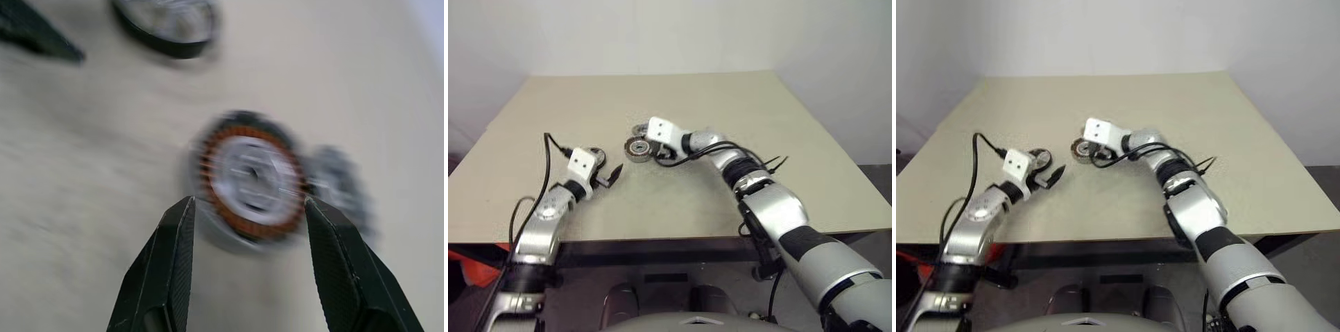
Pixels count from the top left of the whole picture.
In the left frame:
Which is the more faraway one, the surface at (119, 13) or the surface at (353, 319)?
The surface at (119, 13)
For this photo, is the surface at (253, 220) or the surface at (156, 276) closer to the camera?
The surface at (156, 276)
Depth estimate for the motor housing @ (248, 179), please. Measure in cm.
14.8cm
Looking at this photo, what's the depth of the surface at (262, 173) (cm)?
15.3cm
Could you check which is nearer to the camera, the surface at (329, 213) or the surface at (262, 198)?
The surface at (329, 213)
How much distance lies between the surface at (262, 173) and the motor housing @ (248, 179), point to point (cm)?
1.0cm
